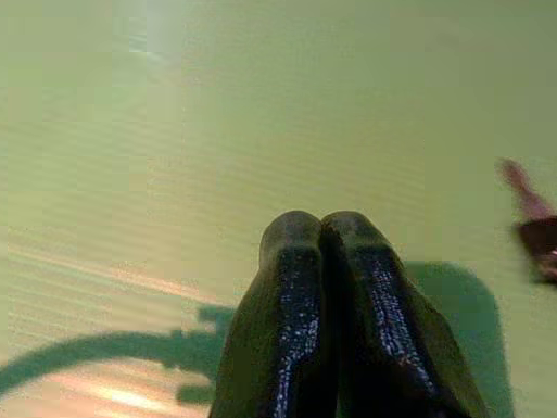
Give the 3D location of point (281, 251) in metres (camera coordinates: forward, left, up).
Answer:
(0.075, -0.001, -0.007)

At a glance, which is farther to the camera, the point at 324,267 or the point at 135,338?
the point at 135,338

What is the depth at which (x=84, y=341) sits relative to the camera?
0.106m

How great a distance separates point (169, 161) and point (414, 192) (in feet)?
0.242

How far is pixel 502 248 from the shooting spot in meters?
0.123

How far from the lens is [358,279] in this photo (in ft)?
0.223

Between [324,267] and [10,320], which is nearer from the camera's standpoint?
[324,267]

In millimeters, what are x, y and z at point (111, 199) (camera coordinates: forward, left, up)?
(125, 47, 3)

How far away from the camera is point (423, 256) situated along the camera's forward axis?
0.395 ft

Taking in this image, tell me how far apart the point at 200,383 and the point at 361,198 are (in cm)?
6.7

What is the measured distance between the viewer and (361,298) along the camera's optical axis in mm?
66

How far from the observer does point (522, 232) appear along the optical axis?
125 millimetres

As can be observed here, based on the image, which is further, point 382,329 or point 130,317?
point 130,317

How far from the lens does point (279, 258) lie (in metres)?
0.073

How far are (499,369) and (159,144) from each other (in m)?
0.112

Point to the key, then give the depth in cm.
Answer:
(552,244), 12.3 cm

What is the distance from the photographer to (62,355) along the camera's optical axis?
0.104m
